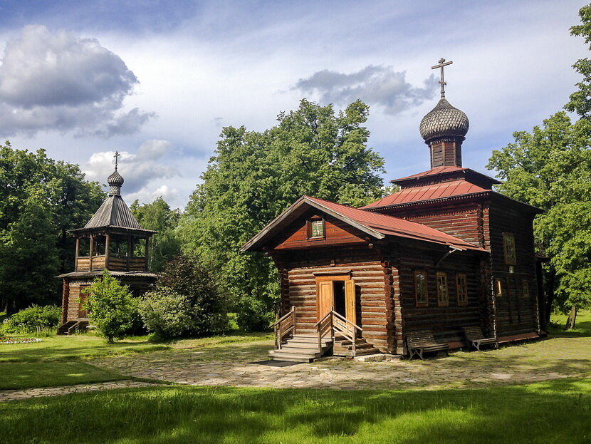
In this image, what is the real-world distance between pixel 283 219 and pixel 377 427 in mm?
13476

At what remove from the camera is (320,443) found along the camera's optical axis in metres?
7.07

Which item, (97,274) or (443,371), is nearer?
(443,371)

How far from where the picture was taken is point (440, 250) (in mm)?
20734

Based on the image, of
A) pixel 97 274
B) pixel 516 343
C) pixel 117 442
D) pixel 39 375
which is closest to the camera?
pixel 117 442

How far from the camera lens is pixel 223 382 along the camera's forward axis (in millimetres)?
13445

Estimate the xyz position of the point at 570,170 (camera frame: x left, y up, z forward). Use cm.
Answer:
(-1716, 320, 3222)

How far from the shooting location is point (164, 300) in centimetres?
2606

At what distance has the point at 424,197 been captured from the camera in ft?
85.5

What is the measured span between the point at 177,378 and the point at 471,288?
1498 centimetres

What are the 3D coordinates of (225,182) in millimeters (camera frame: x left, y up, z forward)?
(4599, 2615, 33875)

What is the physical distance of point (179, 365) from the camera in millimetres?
16906

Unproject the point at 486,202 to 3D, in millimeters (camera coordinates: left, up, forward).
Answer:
(-8864, 891, 23953)

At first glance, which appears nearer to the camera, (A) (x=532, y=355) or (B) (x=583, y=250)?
(A) (x=532, y=355)

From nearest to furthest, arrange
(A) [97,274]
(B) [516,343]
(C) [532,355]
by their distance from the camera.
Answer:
1. (C) [532,355]
2. (B) [516,343]
3. (A) [97,274]

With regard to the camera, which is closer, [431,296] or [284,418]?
[284,418]

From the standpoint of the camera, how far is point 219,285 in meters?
29.3

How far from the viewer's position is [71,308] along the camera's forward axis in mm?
33844

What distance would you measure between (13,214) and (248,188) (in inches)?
919

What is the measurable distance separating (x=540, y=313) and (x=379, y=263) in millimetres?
16631

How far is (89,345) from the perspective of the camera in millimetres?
23609

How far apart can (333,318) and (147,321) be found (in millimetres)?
11201

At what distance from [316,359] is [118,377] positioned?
6.75 m
